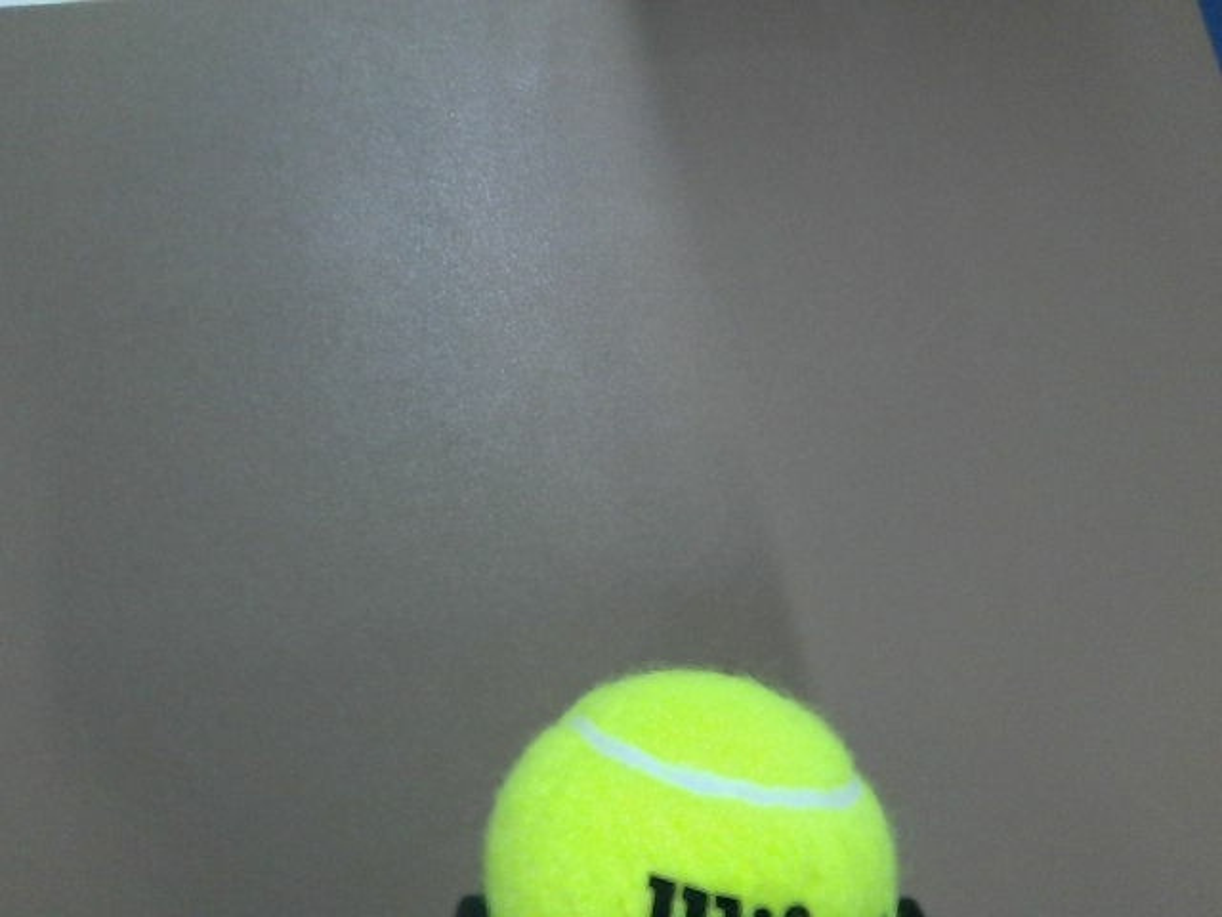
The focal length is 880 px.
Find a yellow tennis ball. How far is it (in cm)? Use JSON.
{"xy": [690, 793], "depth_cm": 12.7}
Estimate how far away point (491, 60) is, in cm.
22.2
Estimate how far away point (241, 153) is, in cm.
20.6
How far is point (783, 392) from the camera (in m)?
0.212
